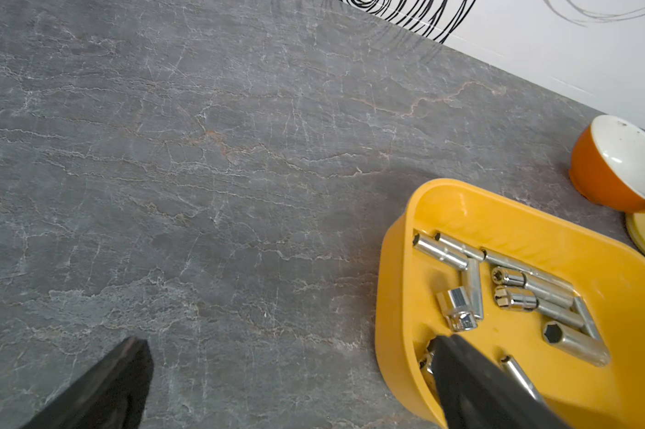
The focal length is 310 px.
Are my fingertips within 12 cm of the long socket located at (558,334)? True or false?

False.

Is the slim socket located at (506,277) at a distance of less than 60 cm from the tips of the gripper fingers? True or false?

True.

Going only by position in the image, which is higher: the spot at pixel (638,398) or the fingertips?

The fingertips.

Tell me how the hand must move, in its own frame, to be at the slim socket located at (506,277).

Right: 19.5 cm, down: 11.6 cm and forward: 14.7 cm.

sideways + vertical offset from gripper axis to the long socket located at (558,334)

Right: 22.8 cm and down: 14.4 cm.

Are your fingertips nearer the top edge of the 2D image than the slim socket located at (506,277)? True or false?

False.

